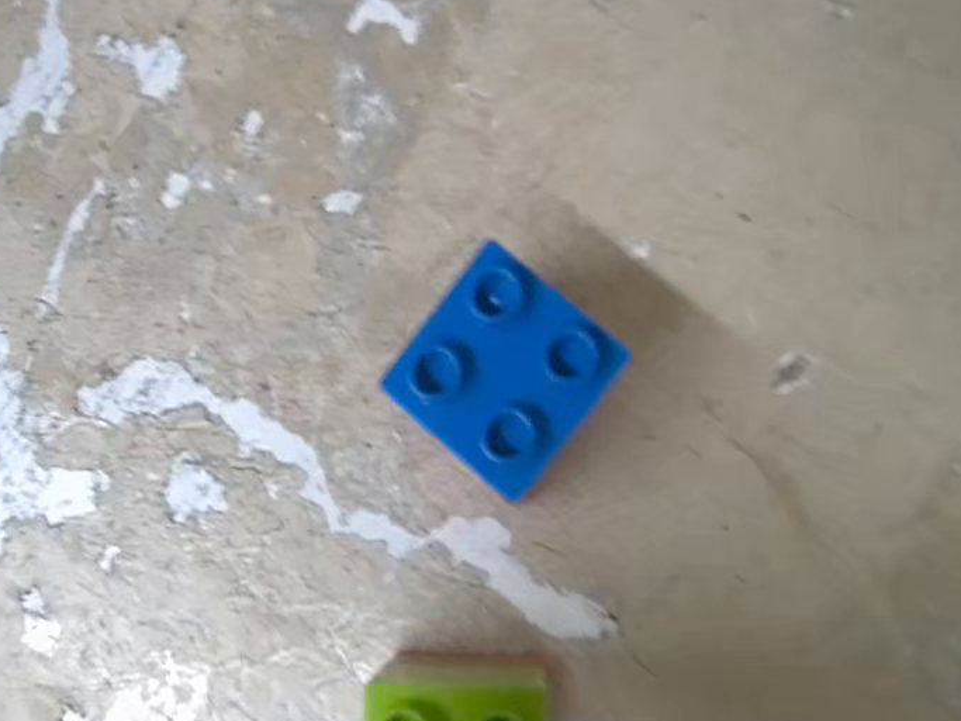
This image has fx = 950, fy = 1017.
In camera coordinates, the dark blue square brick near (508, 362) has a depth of 0.164 m.
